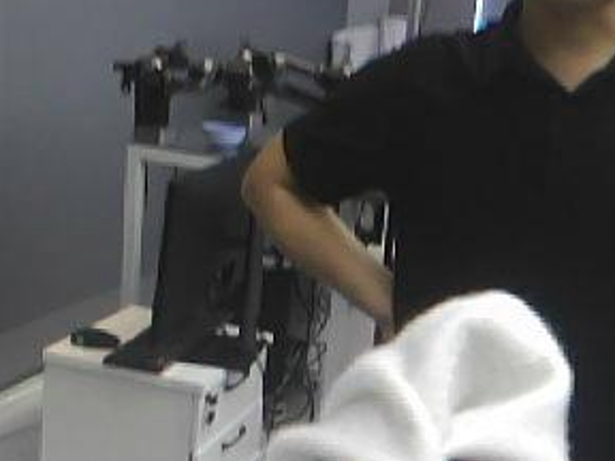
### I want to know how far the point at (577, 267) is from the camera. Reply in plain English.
Approximately 1.07 metres.

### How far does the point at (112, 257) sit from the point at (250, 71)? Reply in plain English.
About 1.22 metres apart.

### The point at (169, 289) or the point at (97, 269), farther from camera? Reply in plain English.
I'd go with the point at (97, 269).

